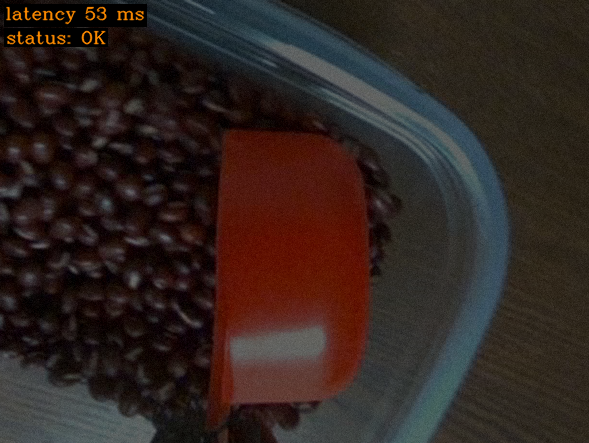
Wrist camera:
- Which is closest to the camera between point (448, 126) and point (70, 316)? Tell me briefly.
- Measured from the camera, the closer of point (448, 126) and point (70, 316) is point (70, 316).
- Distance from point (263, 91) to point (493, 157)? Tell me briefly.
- The distance of point (493, 157) from point (263, 91) is about 0.107 m.
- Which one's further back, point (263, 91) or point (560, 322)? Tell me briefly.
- Between point (263, 91) and point (560, 322), the object deeper in the scene is point (560, 322).
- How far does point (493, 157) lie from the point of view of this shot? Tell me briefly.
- Point (493, 157) lies at roughly 0.225 m from the camera.
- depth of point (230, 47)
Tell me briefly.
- From the viewpoint of this photo, point (230, 47) is 0.183 m away.
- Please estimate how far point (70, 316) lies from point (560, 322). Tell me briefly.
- The straight-line distance between point (70, 316) and point (560, 322) is 0.186 m.
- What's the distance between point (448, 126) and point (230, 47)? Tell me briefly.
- The real-world distance between point (448, 126) and point (230, 47) is approximately 0.077 m.
